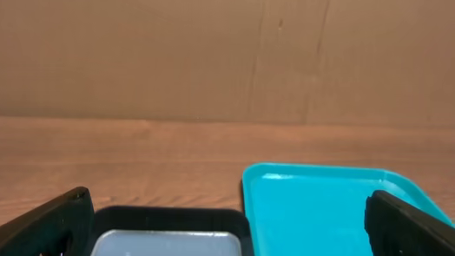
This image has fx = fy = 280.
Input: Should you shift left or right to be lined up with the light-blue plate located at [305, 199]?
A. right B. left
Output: A
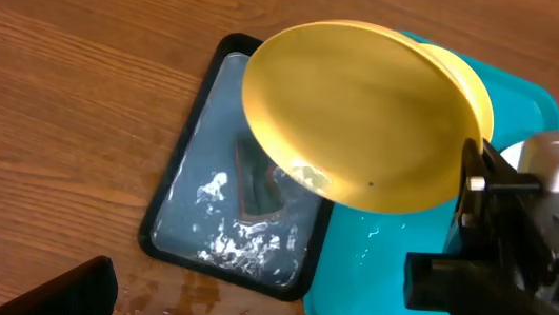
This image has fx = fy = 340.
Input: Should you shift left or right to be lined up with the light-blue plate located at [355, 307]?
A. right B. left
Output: A
